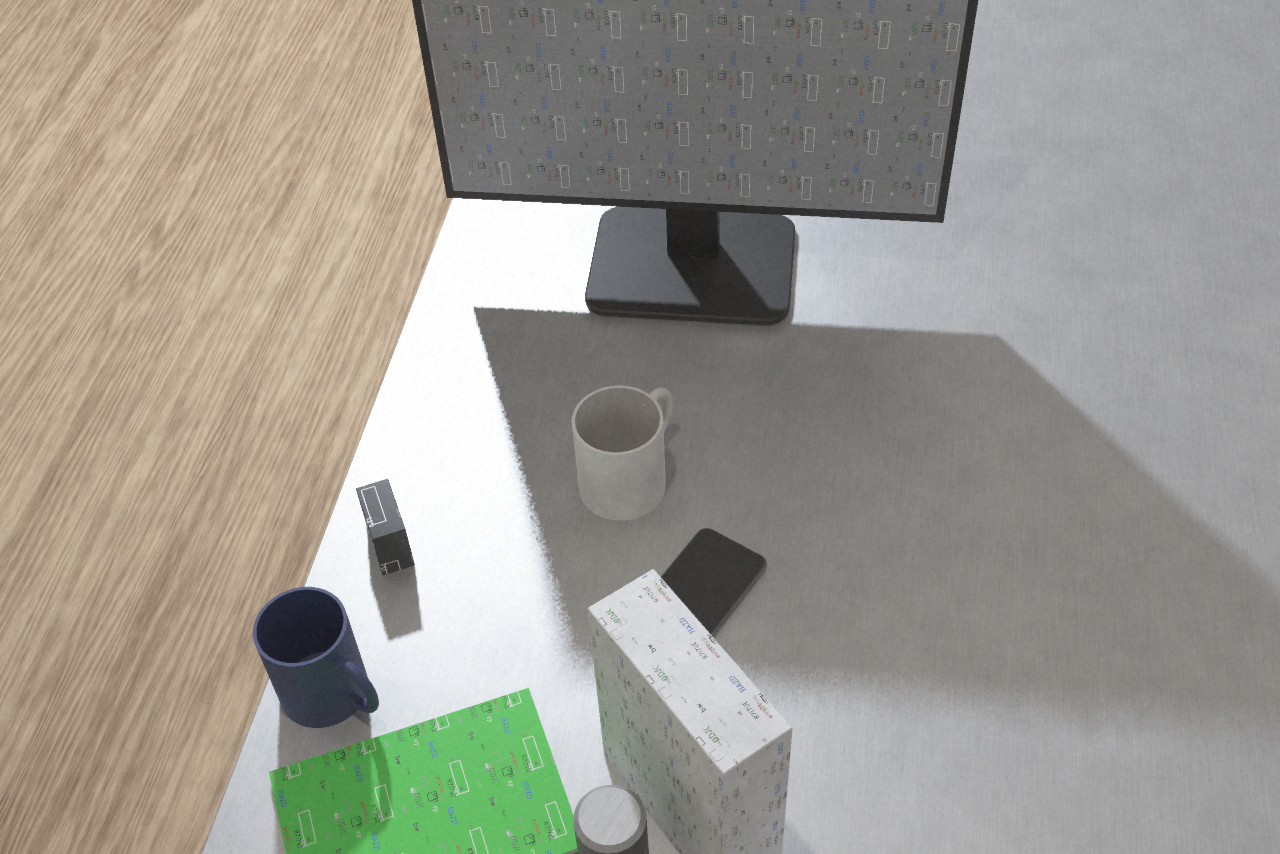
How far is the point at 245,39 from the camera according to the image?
3.082m

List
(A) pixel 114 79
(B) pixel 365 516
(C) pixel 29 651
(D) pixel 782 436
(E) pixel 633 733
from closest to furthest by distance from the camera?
(E) pixel 633 733, (B) pixel 365 516, (D) pixel 782 436, (C) pixel 29 651, (A) pixel 114 79

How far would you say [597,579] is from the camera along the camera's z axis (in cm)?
137.2

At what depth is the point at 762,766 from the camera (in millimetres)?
1028

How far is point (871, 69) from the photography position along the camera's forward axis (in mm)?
1410

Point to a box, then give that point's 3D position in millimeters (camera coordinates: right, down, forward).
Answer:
(687, 725), at (32, 204, 1020)

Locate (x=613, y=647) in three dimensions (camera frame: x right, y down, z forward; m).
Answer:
(-0.019, 0.159, 1.076)

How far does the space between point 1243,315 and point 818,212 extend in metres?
0.458

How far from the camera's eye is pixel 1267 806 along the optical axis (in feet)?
3.951

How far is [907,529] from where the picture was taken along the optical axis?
4.581 ft

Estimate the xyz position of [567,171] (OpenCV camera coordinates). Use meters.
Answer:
(-0.075, -0.265, 1.549)

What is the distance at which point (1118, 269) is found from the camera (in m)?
1.611

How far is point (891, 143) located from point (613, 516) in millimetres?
460

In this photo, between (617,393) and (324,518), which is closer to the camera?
(617,393)

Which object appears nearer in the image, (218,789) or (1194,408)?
(1194,408)

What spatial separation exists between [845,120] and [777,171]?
93mm

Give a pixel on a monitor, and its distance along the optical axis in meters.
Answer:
(699, 129), 1.487 meters

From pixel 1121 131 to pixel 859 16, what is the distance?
0.539 metres

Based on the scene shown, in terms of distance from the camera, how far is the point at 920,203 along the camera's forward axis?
1.526m
